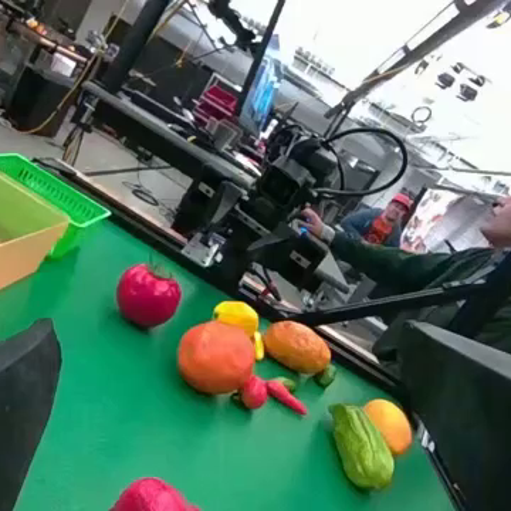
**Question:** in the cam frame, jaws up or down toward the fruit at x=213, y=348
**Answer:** down

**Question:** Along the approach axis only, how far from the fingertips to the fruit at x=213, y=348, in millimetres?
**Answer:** 287 millimetres

